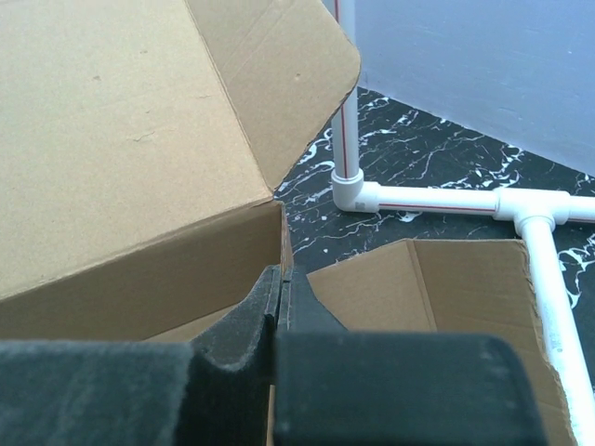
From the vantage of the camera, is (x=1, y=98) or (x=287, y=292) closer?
(x=287, y=292)

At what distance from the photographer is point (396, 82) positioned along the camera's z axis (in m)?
0.611

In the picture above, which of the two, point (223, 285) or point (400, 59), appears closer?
point (223, 285)

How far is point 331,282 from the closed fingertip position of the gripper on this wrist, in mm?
56

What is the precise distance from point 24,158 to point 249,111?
0.096 metres

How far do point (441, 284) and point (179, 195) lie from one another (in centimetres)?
12.7

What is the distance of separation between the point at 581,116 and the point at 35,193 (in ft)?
1.678

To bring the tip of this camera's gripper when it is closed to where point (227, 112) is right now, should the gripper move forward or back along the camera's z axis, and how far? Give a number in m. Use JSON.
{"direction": "forward", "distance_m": 0.026}

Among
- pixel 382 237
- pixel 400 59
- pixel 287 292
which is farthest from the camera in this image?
pixel 400 59

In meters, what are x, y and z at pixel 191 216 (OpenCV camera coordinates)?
(-0.040, -0.003, 0.156)

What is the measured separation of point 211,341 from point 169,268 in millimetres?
94

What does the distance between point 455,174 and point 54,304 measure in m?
0.441

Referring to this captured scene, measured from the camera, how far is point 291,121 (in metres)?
0.153

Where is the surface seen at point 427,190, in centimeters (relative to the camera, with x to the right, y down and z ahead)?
(13.7, -3.4, 42.3)

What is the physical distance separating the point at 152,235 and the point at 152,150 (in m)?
0.037

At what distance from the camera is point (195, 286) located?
0.177 metres

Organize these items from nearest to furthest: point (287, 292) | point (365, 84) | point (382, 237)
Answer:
point (287, 292) → point (382, 237) → point (365, 84)

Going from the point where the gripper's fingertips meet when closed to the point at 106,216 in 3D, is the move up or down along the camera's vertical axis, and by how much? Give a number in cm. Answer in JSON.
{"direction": "up", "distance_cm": 2.1}

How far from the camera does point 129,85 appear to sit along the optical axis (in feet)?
0.607

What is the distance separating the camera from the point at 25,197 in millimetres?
161

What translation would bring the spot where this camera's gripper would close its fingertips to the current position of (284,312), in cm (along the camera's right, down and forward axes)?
(0.2, 0.2, -5.4)

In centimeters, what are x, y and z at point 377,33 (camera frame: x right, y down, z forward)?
(11.9, -28.0, 59.5)

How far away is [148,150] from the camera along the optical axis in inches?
6.61

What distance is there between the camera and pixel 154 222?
0.511ft

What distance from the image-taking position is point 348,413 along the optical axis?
29mm

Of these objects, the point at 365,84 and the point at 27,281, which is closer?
the point at 27,281

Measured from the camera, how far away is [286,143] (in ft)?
0.504
